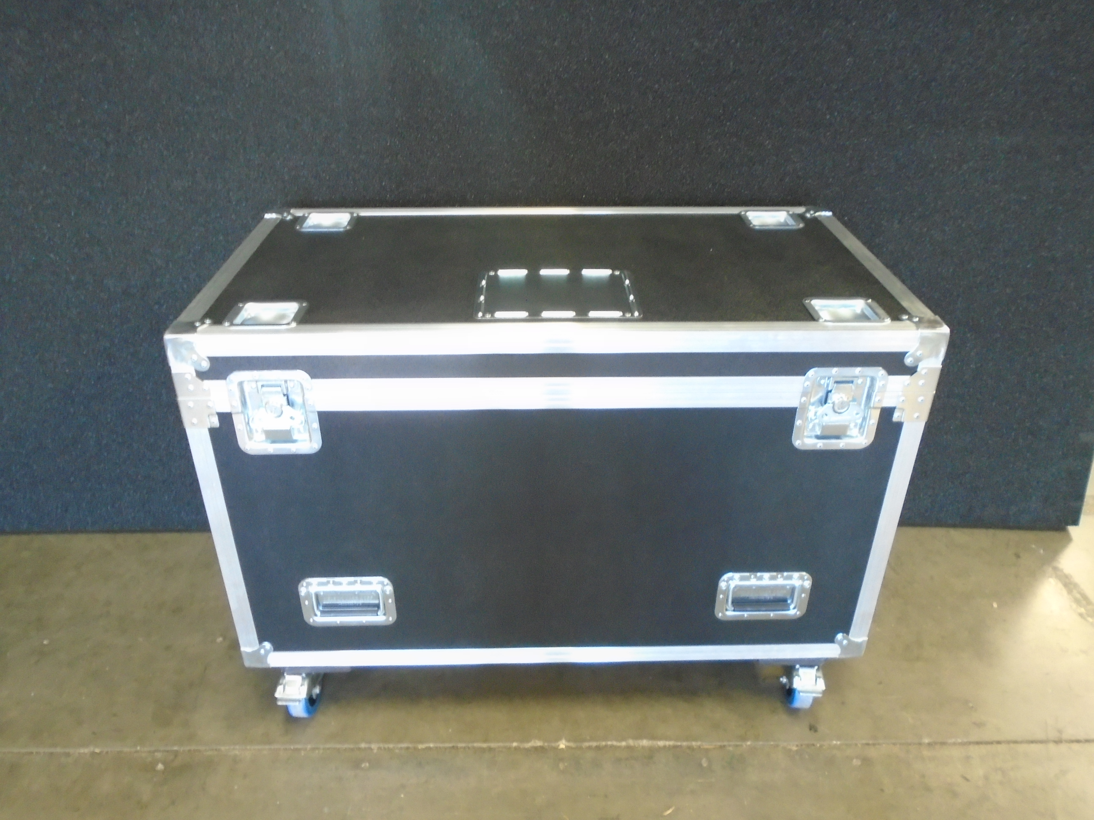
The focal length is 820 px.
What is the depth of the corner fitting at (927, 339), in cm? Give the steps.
Opposite edges: (933, 316), (913, 366)
True span: about 7.1 cm
Span in pixels = sqrt((933 - 913)^2 + (366 - 316)^2) = 54 px
Depth = focal length * true span / span in pixels = 820 * 7.1 / 54 = 107.8 cm
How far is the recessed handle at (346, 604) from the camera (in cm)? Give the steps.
Opposite edges: (300, 600), (394, 599)
True span: about 14.4 cm
Span in pixels = sqrt((394 - 300)^2 + (600 - 599)^2) = 94 px
Depth = focal length * true span / span in pixels = 820 * 14.4 / 94 = 125.6 cm
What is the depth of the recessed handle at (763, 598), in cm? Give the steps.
Opposite edges: (716, 596), (808, 595)
True span: about 14.3 cm
Span in pixels = sqrt((808 - 716)^2 + (596 - 595)^2) = 92 px
Depth = focal length * true span / span in pixels = 820 * 14.3 / 92 = 127.5 cm
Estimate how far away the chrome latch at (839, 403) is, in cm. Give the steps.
Opposite edges: (798, 408), (880, 408)
True span: about 11.0 cm
Span in pixels = 880 - 798 = 82 px
Depth = focal length * true span / span in pixels = 820 * 11.0 / 82 = 110.0 cm
